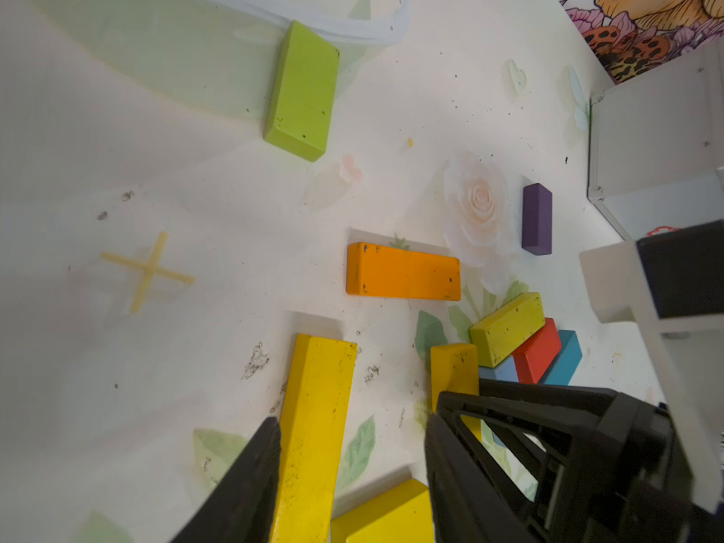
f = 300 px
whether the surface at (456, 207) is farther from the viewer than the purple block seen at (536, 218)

No.

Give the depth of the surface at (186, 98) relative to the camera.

135 millimeters.

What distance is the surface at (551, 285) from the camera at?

326 millimeters.

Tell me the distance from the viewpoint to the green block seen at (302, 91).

155 millimeters.

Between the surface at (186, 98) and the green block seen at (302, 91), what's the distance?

55 millimeters.

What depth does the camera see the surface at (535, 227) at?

290 millimeters.

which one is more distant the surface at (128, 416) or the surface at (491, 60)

The surface at (491, 60).

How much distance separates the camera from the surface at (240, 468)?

73 millimeters.

